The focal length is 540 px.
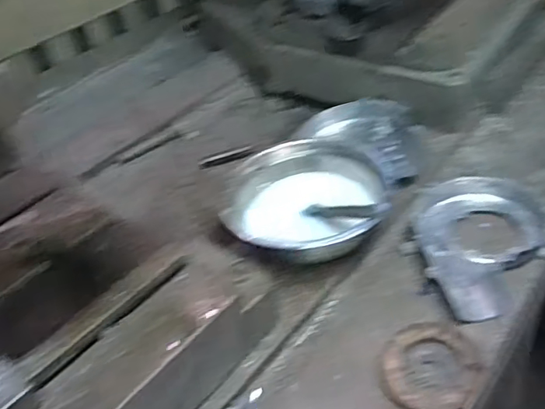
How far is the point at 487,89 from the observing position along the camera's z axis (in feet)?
2.623

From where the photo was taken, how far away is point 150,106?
0.949 meters

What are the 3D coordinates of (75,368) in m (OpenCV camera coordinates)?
(-0.157, 0.132, 0.444)

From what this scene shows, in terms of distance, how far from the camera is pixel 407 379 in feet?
1.591

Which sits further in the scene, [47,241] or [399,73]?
[399,73]

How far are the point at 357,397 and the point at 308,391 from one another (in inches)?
1.88

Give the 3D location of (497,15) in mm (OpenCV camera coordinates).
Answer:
(371, -312, 881)

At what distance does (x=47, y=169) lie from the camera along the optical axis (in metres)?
0.775

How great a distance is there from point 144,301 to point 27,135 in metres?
0.463

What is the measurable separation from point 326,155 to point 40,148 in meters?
0.430

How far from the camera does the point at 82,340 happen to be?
0.465 m

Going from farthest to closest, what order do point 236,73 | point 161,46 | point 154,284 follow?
1. point 161,46
2. point 236,73
3. point 154,284

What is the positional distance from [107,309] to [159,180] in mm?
380

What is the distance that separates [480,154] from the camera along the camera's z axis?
0.741 meters

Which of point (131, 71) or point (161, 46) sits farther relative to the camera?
point (161, 46)

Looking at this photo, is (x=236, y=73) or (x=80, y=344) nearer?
(x=80, y=344)

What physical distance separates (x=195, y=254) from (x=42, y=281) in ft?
0.463

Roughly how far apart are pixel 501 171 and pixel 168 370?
0.507 m

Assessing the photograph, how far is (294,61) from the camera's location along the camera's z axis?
0.853 metres

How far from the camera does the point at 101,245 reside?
1.878ft

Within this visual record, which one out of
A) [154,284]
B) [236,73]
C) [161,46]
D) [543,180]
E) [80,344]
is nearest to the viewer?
[80,344]

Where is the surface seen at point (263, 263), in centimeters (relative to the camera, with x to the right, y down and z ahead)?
(-0.9, 6.5, 59.8)

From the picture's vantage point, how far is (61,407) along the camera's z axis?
1.368 feet
